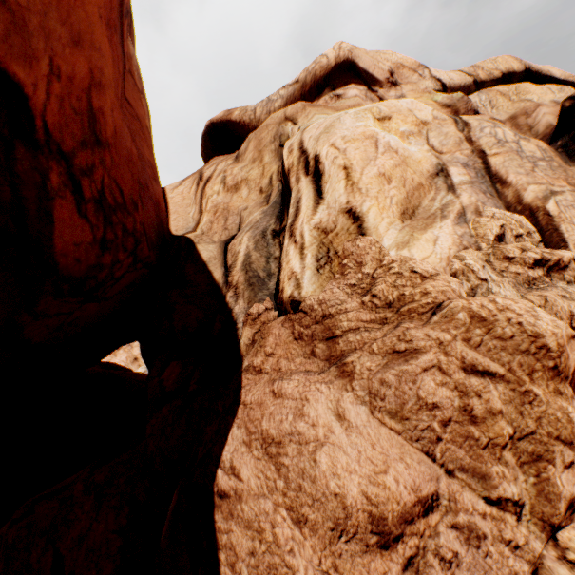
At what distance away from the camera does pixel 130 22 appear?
33.0ft

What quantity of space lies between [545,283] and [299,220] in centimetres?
352

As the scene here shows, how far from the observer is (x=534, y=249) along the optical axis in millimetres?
4273

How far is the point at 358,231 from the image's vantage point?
15.4ft

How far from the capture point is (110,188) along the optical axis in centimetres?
478

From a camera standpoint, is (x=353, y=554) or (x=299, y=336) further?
(x=299, y=336)

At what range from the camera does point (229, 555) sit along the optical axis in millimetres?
2858

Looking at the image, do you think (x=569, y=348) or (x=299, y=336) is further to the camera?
(x=299, y=336)

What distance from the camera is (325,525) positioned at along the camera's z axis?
8.91 ft

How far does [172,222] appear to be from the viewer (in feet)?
26.9

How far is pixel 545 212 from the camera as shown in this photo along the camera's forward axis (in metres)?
4.77

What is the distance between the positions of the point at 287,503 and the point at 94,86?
213 inches

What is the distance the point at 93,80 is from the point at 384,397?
17.2 ft

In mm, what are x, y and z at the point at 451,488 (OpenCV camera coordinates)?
(1501, 1833, 2756)

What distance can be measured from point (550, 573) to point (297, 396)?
2.54 m

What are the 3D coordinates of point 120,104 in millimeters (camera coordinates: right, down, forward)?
(-2765, -3029, 5065)

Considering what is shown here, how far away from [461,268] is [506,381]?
1794mm

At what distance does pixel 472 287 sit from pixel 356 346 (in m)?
1.84

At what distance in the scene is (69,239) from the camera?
4.32 m

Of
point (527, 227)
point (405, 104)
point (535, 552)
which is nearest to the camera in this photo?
point (535, 552)

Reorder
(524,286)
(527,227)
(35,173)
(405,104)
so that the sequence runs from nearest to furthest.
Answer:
(35,173)
(524,286)
(527,227)
(405,104)

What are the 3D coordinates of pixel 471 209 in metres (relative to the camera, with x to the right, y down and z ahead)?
(3.04, -1.28, 4.99)

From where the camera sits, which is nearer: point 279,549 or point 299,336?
point 279,549
